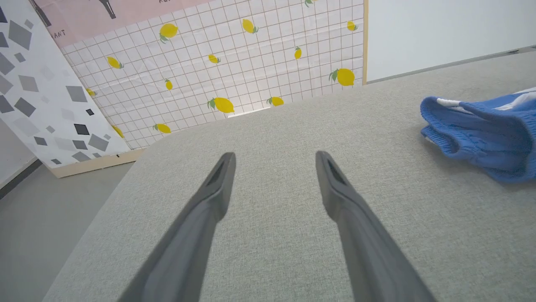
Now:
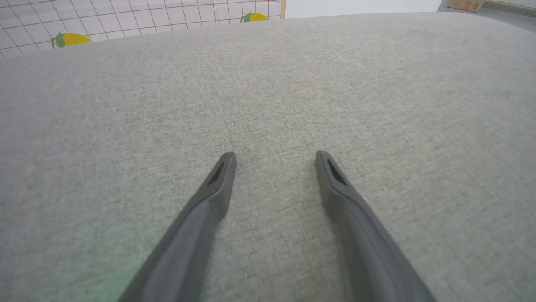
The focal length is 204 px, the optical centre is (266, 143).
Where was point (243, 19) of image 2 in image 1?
[331, 75]
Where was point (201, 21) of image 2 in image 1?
[299, 81]
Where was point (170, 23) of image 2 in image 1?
[278, 86]
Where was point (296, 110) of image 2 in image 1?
[378, 149]
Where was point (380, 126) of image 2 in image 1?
[422, 156]
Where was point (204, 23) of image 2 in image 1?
[302, 82]
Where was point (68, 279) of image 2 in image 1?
[304, 199]
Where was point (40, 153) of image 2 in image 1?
[275, 164]
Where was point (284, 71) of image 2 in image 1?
[371, 128]
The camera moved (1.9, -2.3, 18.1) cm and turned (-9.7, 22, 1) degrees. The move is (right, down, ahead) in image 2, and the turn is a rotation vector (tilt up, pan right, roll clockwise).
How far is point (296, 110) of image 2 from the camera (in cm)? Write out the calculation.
Same point in image 1: (378, 149)
Lens distortion: small
Without the rotation = (378, 149) rotated by (9.7, -22, -1) degrees = (290, 114)
Disparity in x = 290 - 296 = -6 px, too small to triangulate
Estimated depth ~ 12.8 cm
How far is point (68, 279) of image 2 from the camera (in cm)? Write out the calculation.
Same point in image 1: (304, 199)
Lens distortion: too large to triangulate
Estimated depth ~ 6.6 cm
